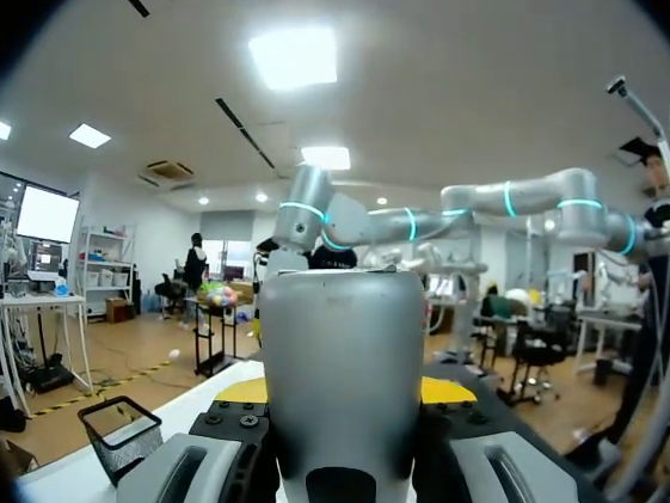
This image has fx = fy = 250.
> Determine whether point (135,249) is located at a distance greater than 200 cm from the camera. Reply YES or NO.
YES.
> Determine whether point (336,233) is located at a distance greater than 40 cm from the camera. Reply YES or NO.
YES.
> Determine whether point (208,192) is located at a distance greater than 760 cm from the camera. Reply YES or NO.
NO.
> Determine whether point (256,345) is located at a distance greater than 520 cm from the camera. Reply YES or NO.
NO.
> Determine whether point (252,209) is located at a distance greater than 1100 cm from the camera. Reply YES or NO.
NO.
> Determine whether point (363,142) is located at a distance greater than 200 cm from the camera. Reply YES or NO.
YES.
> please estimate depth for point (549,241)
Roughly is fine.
366 cm.
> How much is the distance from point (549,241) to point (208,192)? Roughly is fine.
678 cm.
